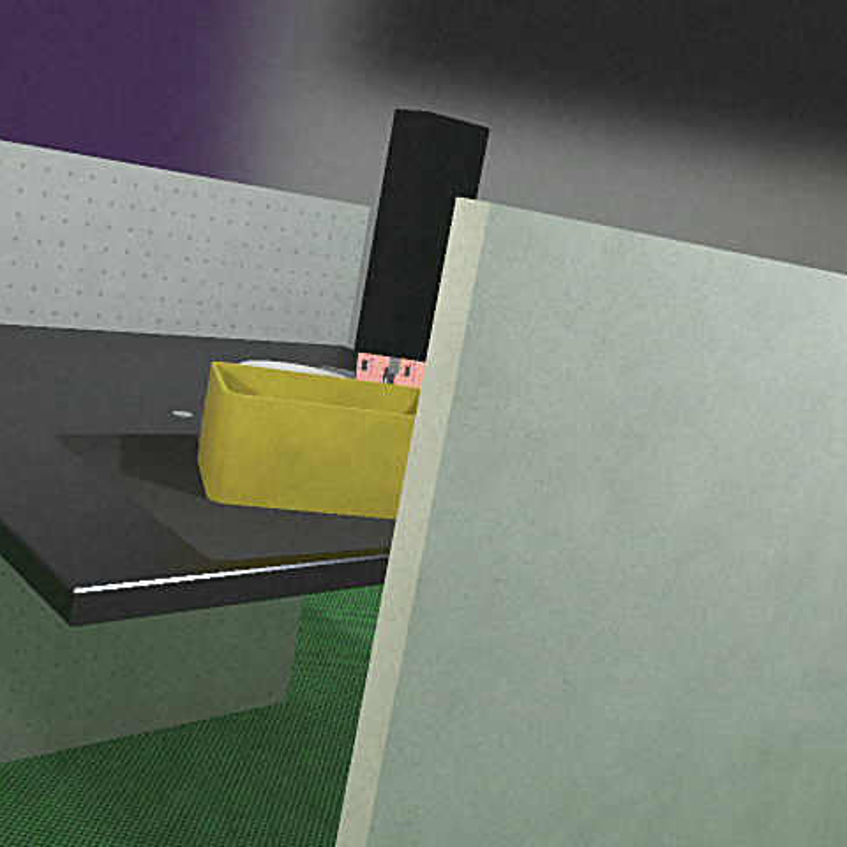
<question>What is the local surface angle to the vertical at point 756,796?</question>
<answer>roughly 0 deg</answer>
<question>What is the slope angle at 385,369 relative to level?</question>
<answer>roughly 72 deg</answer>
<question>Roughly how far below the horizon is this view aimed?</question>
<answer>roughly 11 deg</answer>
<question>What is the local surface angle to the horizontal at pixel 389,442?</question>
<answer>roughly 90 deg</answer>
